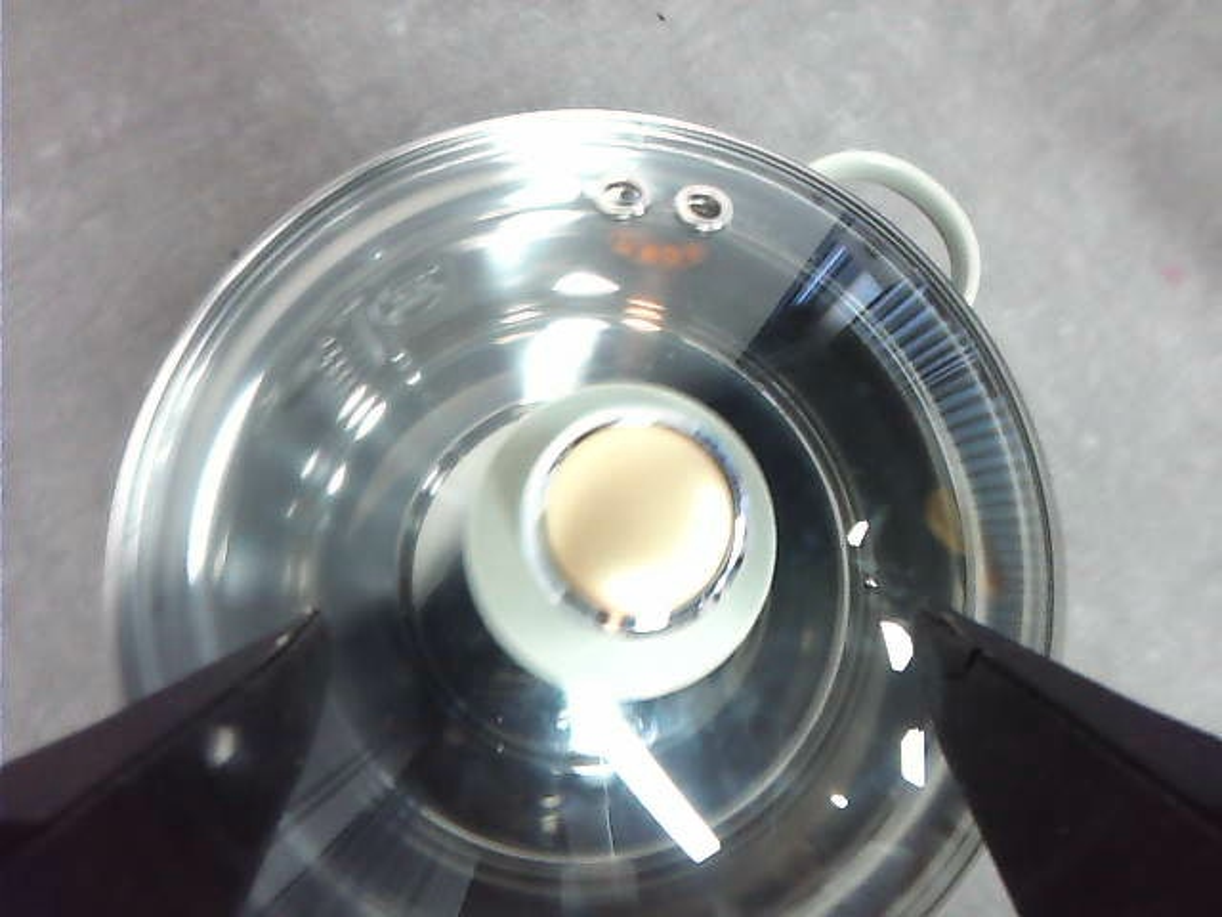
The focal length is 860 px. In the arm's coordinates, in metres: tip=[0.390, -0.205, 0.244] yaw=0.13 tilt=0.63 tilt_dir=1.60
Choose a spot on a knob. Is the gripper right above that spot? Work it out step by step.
Knob: pixel (634, 533)
Spot straight below the gripper: (606, 653)
Offset right in the image ≈ 0.005 m
Offset up in the image ≈ 0.023 m
Image right, in the arm's axes = (cos(yaw), sin(yaw)) = (cos(0.13), sin(0.13)) = (0.992, 0.130)
Image up, in the arm's axes = (-sin(yaw), cos(yaw)) = (-0.130, 0.992)
Move = offset right × image right + offset up × image up = 0.005 × (0.992, 0.130) + 0.023 × (-0.130, 0.992) = (0.002, 0.023) m
New position = tip + move = (0.390, -0.205) + (0.002, 0.023) = (0.392, -0.182) m
Distance to move = √(0.002² + 0.023²) = 0.023 m
Lined up (within 0.02 m)? 0.023 ≥ 0.02, so no
